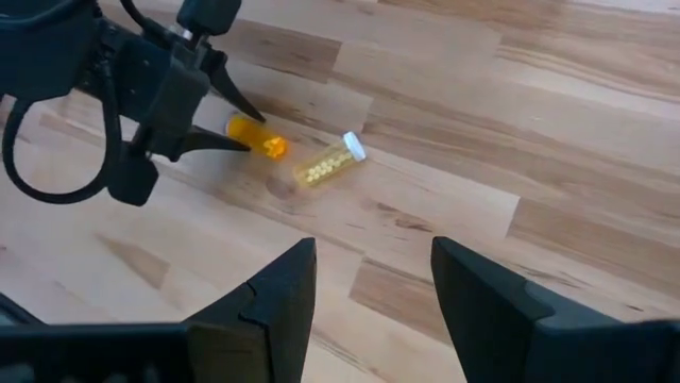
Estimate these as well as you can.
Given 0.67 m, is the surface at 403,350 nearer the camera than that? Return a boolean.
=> True
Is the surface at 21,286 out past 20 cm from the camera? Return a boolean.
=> True
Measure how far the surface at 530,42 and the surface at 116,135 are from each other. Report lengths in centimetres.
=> 32.7 cm
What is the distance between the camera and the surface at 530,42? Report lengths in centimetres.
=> 28.2 cm
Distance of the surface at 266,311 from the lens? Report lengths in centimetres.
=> 6.3 cm
